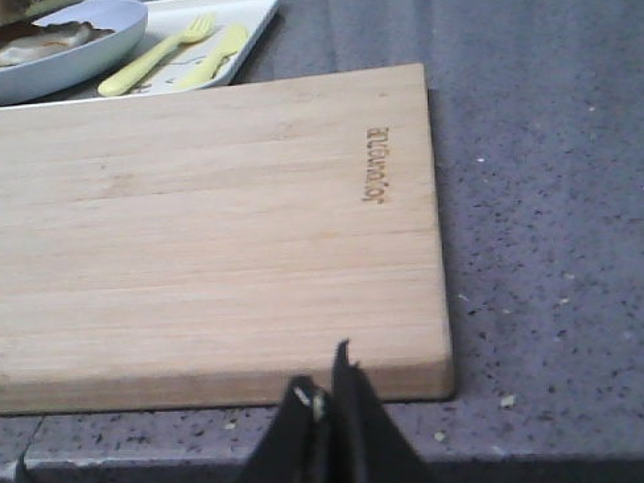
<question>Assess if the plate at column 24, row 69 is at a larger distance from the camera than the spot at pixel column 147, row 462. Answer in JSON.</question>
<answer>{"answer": true}</answer>
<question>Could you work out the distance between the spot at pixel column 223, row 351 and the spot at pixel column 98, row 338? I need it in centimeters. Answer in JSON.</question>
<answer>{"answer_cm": 4.4}</answer>
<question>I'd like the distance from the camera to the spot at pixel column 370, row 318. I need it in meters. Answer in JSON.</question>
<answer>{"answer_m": 0.196}</answer>
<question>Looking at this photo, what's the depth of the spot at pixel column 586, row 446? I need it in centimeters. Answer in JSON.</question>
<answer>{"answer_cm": 16.7}</answer>
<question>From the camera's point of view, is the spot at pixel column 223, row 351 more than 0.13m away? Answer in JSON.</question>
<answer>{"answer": true}</answer>
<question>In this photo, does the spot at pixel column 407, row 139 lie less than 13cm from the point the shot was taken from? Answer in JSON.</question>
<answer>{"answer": false}</answer>
